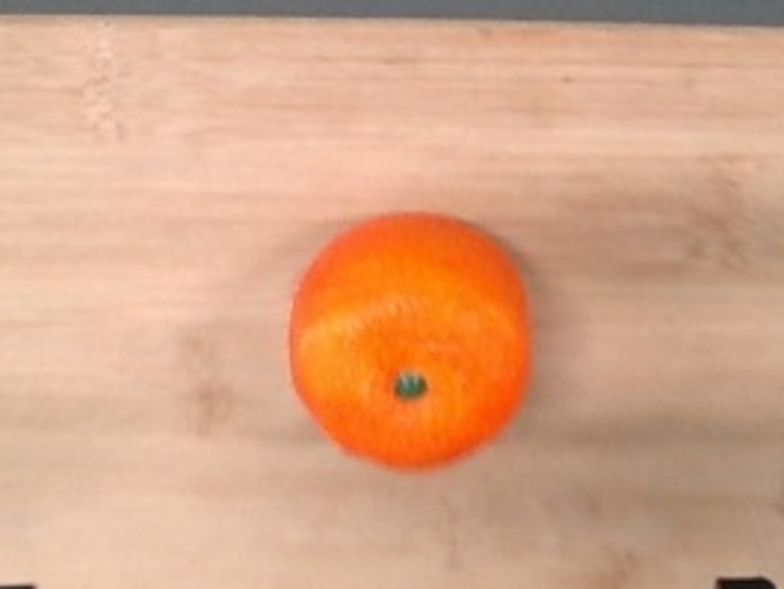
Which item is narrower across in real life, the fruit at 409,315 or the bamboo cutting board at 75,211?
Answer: The fruit
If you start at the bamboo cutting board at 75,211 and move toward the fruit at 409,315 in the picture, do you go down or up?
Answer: Down
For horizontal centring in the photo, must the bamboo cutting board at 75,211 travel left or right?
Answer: Right
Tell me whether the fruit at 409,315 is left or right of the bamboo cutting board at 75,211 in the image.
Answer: Right
